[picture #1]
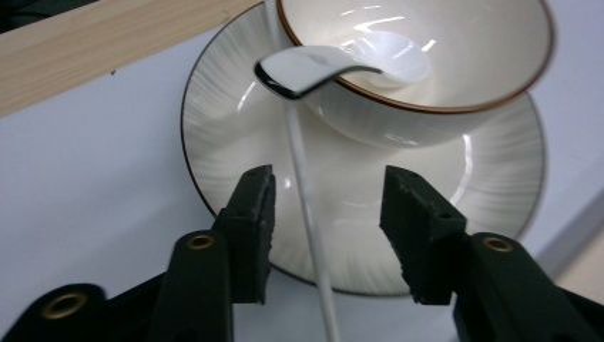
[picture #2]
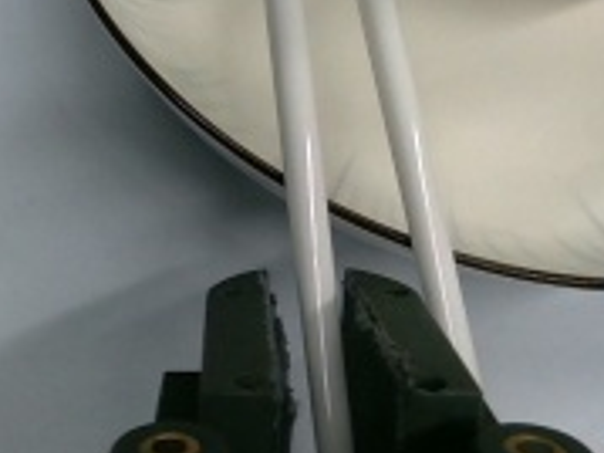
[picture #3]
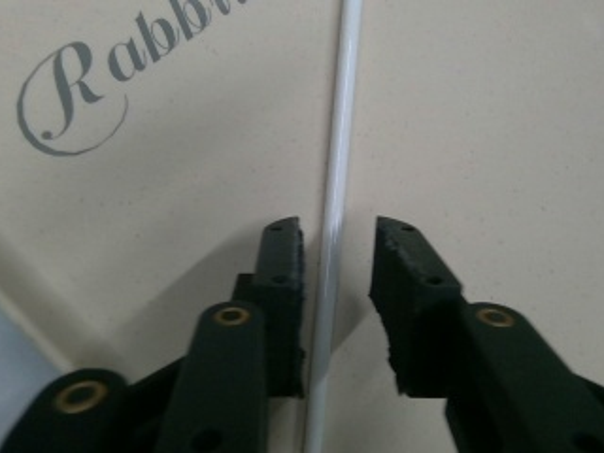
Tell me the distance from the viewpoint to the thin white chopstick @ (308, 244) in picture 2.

Approximately 0.098 metres.

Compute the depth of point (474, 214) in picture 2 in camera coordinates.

Approximately 0.139 metres.

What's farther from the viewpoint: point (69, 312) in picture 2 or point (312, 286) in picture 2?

Point (69, 312) in picture 2.

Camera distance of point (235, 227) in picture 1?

Approximately 0.072 metres.

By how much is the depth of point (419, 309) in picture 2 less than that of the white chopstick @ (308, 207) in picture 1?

0.062 metres.

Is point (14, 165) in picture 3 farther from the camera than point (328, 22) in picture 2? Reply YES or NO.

NO.

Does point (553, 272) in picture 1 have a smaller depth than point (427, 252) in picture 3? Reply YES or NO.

NO.

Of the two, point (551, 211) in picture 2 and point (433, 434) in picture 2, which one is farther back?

Point (551, 211) in picture 2.

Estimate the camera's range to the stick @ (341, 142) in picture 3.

Approximately 0.134 metres.

